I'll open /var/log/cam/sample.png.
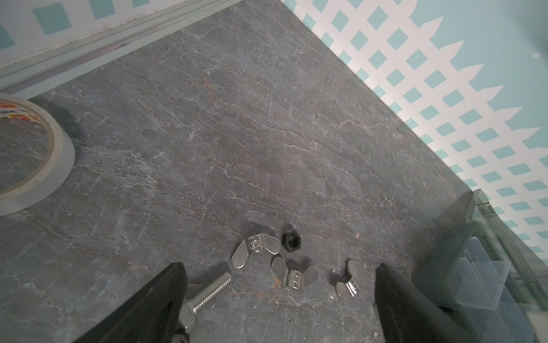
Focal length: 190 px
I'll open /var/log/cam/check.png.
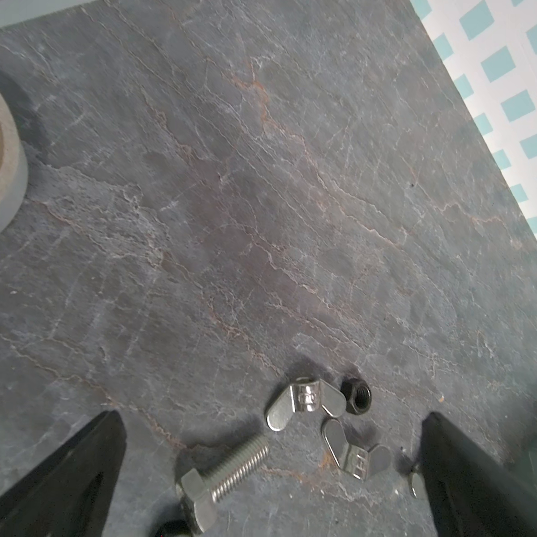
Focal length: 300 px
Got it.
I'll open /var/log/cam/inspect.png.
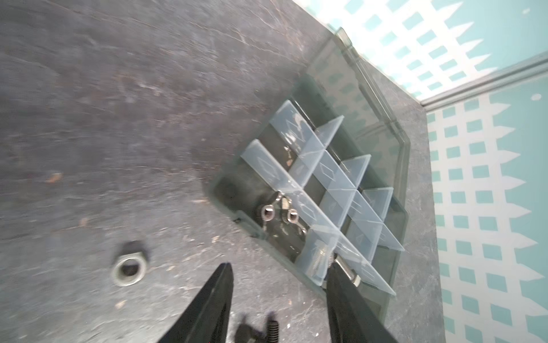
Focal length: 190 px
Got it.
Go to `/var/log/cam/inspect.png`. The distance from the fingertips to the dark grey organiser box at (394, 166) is 0.432 m.
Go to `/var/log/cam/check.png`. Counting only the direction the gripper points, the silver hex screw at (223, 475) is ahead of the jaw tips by 0.031 m.
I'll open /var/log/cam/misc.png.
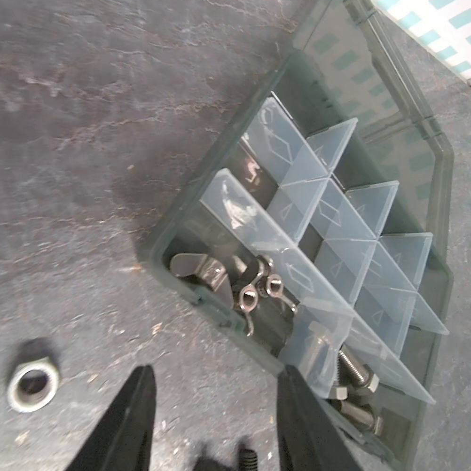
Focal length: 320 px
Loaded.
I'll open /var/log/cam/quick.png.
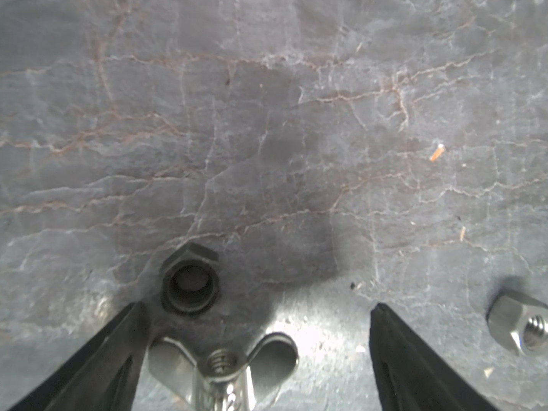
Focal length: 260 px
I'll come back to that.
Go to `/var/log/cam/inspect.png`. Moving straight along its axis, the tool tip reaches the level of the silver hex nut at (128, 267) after 0.051 m.
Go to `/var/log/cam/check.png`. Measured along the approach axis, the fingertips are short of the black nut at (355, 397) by 0.095 m.
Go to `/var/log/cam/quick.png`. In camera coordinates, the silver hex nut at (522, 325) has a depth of 0.119 m.
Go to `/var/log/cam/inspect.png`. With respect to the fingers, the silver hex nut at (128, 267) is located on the left.
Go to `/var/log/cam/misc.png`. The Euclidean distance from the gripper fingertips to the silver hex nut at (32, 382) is 0.132 m.
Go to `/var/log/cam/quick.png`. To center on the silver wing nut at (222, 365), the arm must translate left.
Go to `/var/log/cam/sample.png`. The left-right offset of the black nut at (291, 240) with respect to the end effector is 0.020 m to the right.
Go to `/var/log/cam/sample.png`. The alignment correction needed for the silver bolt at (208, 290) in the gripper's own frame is 0.063 m to the left and 0.088 m down.
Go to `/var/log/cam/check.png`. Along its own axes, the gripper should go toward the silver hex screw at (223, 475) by 0.022 m to the left and 0.076 m down.
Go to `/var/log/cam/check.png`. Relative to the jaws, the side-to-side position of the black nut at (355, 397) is 0.067 m to the right.
